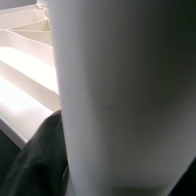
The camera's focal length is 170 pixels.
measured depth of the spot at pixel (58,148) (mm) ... 61
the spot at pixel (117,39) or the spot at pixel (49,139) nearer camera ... spot at pixel (117,39)
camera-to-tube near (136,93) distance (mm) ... 46
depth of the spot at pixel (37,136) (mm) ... 63
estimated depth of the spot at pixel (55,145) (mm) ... 61
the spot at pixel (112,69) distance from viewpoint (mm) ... 44
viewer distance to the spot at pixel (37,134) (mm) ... 64
